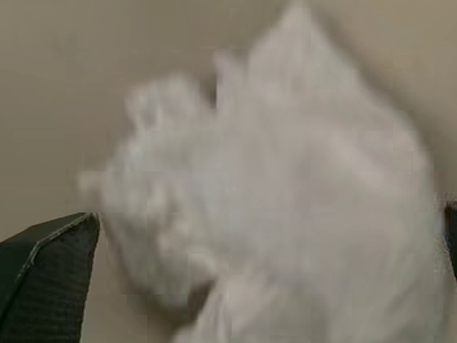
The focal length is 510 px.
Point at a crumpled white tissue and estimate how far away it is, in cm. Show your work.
Position in the image: (288, 211)
Endpoints: (143, 291), (429, 154)
Span in pixels = sqrt((429 - 143)^2 + (291 - 154)^2) = 317 px
True span ≈ 6.6 cm
Distance = focal length * true span / span in pixels = 510 * 6.6 / 317 = 10.6 cm
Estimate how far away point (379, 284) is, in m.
0.094
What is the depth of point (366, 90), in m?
0.112
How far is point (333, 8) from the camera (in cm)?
12.0
